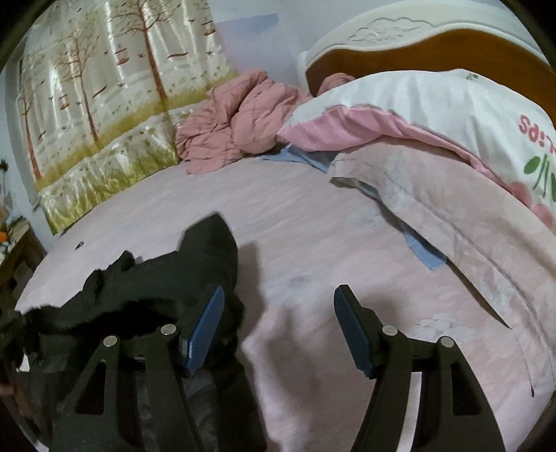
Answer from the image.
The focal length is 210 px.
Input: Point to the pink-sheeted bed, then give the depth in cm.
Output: (312, 222), 37.6 centimeters
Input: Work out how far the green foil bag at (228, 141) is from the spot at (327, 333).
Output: I don't see a green foil bag.
